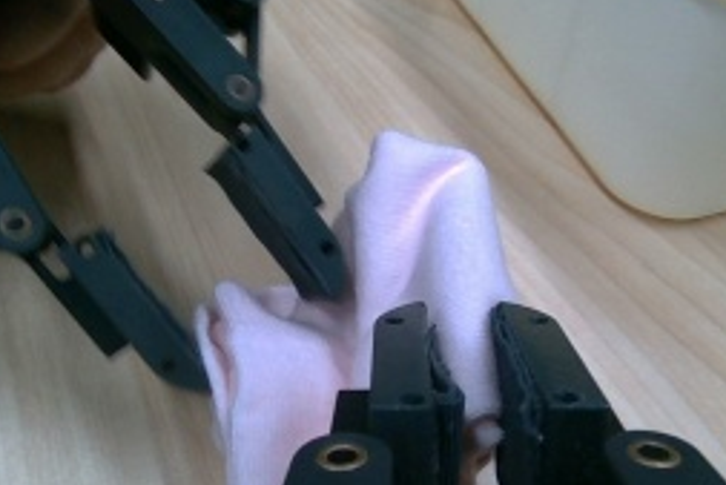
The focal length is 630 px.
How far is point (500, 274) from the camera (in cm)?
10.4
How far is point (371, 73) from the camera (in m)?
0.244
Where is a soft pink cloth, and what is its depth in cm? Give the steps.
Location: (285, 345)
Opposite edges: (204, 359), (510, 284)
Size in pixels = √((510 - 204)² + (359 - 284)²) = 315 px
Real size ≈ 5.6 cm
Depth = focal length · real size / size in pixels = 630 · 5.6 / 315 = 11.2 cm
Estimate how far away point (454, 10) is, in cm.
28.0
